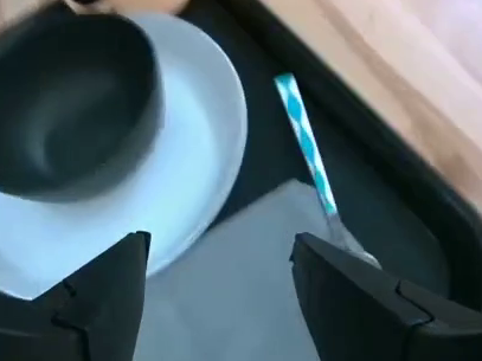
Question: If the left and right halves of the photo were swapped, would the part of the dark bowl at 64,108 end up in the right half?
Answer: Yes

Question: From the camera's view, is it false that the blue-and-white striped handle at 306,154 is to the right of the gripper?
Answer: No

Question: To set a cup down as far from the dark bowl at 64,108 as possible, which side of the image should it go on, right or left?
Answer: Right

